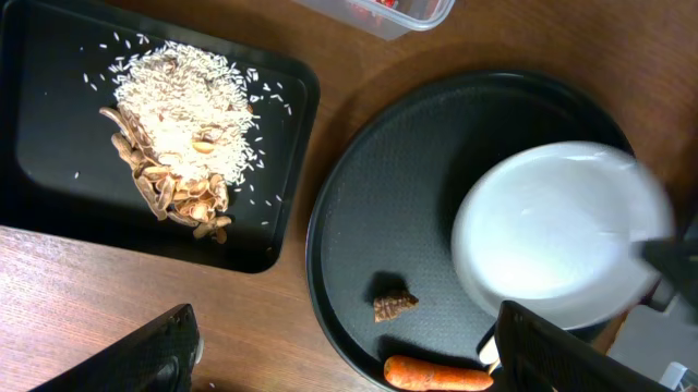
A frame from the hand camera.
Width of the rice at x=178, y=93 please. 8.7 cm
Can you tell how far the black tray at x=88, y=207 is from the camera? 32.0 cm
